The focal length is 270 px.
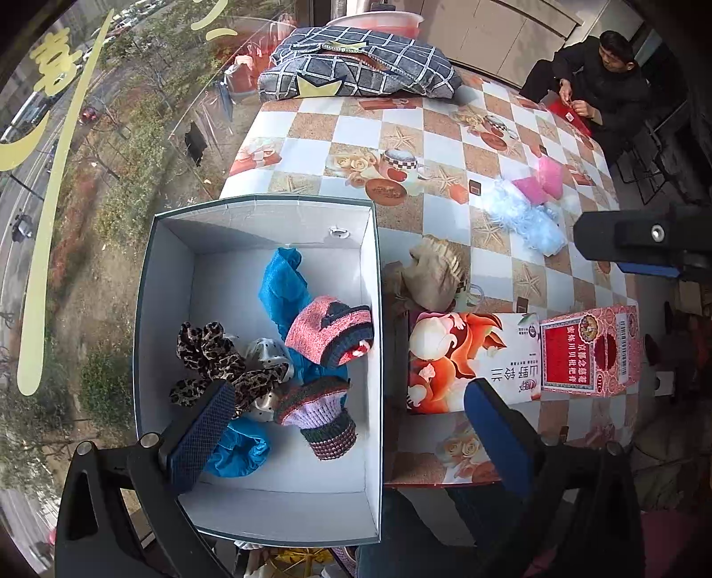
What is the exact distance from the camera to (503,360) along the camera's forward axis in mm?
222

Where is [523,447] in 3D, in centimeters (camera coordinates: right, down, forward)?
(5.2, 4.3, 6.1)

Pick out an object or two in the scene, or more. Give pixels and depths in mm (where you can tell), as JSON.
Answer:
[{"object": "open box", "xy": [147, 311], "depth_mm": 191}, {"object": "red patterned box", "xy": [589, 351]}, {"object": "window", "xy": [80, 222]}]

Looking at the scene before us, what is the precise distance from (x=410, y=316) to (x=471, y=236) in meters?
0.165

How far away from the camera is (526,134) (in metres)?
0.370

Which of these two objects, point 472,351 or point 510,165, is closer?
point 472,351

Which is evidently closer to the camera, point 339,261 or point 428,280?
point 428,280

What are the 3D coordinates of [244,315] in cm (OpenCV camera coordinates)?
(-11.3, 1.3, 27.9)

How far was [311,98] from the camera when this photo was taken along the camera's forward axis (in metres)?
0.351

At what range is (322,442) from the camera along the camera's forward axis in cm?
21.3

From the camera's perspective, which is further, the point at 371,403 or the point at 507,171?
the point at 507,171

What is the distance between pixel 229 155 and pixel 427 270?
1.548 meters

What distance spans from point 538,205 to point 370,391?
336 mm

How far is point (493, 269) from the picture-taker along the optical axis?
310 millimetres

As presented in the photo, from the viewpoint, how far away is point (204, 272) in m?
0.284

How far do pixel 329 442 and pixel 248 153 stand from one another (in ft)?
1.205

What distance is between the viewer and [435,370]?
0.218 meters

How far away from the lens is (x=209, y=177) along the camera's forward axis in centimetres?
128.2
